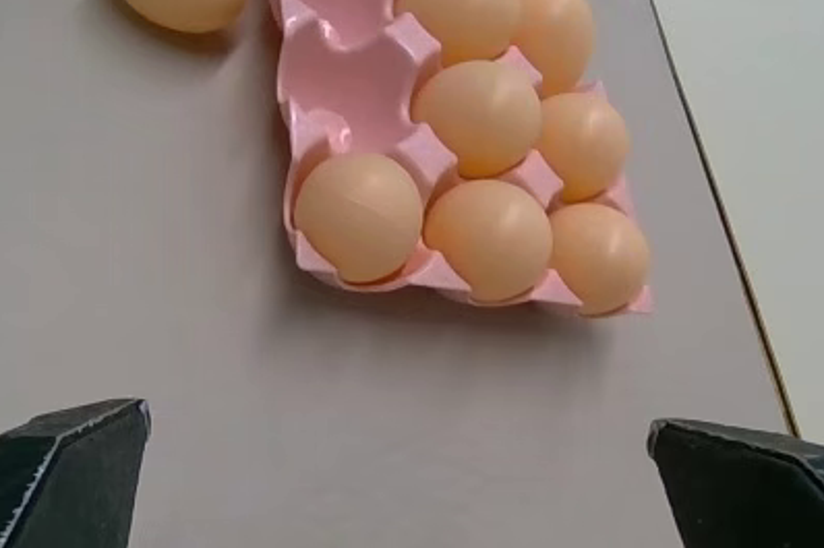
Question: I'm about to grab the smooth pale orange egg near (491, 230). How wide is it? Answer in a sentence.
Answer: That'd be about 3.9 centimeters.

